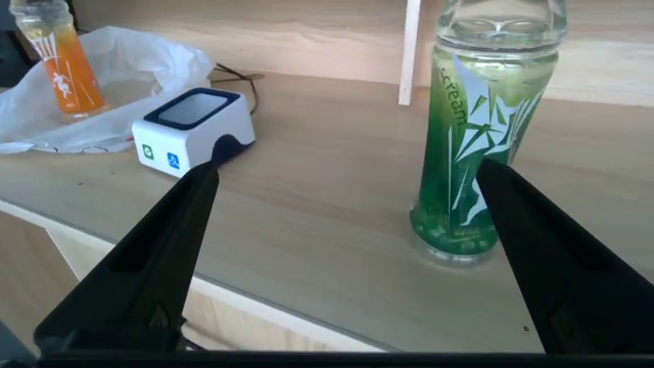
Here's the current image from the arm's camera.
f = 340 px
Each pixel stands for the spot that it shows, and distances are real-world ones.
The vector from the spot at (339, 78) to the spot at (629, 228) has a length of 20.3 in.
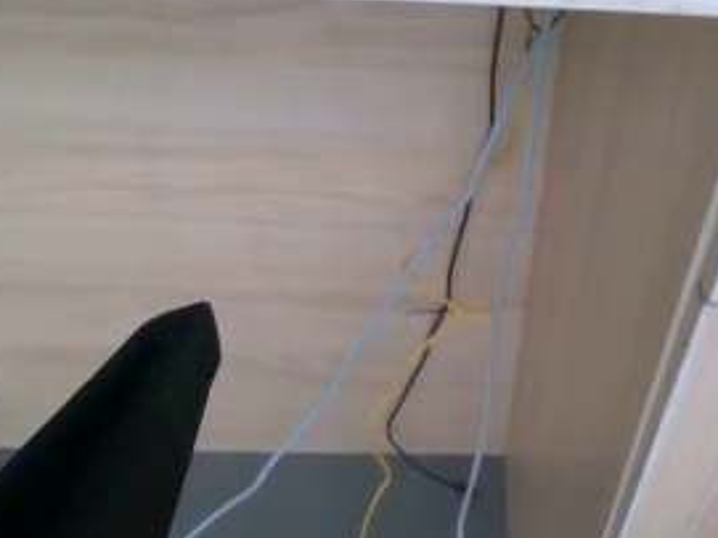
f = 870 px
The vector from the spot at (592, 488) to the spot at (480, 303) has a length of 19.8 in.
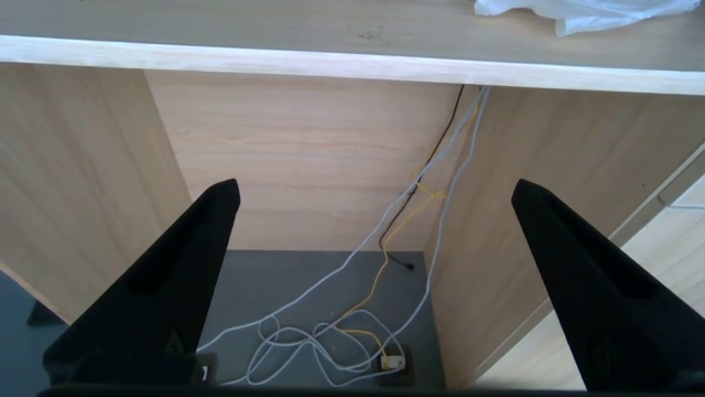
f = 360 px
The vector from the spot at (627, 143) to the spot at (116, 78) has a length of 32.9 in.
